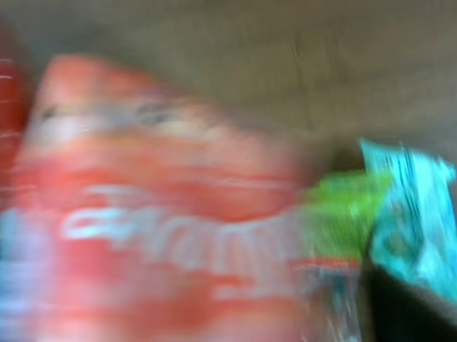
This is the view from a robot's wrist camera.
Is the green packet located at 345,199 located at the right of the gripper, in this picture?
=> Yep
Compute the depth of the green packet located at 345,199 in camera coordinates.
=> 0.233m
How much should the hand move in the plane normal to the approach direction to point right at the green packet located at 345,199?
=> Right by 0.065m / down by 0.049m
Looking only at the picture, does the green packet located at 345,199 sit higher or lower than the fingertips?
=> Higher
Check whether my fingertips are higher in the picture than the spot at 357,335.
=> Yep
